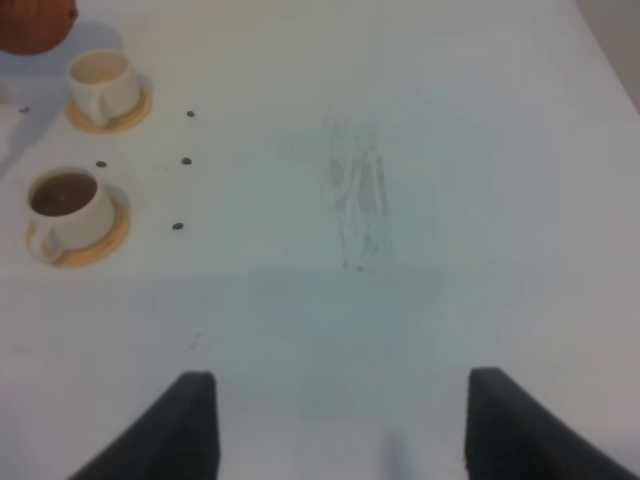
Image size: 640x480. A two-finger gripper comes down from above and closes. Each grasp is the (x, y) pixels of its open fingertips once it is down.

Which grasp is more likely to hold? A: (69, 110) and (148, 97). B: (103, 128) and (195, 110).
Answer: A

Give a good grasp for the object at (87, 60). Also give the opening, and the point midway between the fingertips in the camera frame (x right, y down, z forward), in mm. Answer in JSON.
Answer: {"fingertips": [[63, 105], [151, 84]], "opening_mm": 77, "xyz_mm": [-185, -132, 538]}

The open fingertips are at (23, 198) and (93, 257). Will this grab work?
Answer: Yes

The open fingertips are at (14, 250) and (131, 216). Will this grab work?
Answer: Yes

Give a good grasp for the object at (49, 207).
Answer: [[20, 240], [126, 199]]

